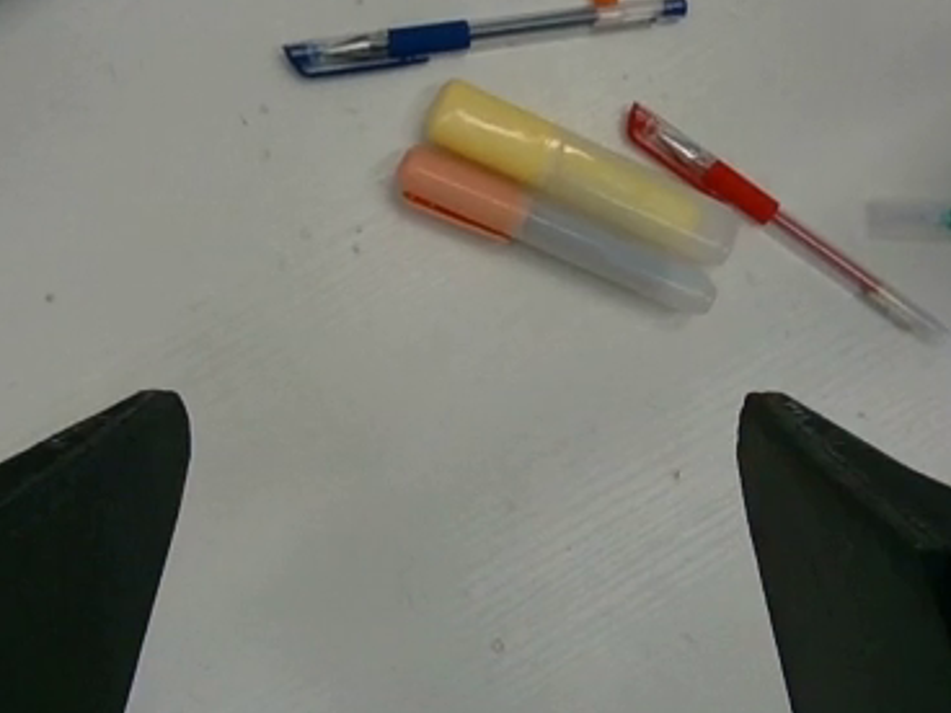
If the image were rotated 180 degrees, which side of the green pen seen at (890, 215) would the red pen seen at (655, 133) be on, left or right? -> right
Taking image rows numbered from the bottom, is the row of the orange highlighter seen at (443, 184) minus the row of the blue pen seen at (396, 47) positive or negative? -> negative
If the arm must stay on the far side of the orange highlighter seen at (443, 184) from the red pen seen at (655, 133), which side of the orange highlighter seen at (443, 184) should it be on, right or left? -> left
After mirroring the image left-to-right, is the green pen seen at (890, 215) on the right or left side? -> left
